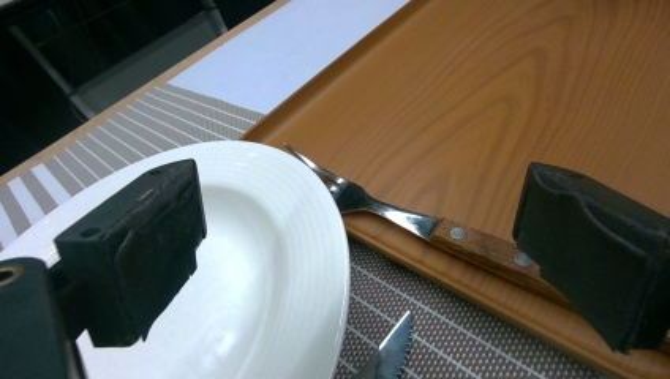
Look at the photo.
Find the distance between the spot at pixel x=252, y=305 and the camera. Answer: Approximately 6.2 inches.
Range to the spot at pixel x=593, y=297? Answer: Approximately 2.7 inches.
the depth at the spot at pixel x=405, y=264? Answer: Approximately 5.9 inches.
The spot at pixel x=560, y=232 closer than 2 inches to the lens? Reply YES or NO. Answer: NO.
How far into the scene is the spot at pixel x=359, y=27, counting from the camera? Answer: Approximately 14.6 inches.
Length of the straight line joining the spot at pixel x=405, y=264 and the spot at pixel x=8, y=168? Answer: Approximately 67.6 inches.
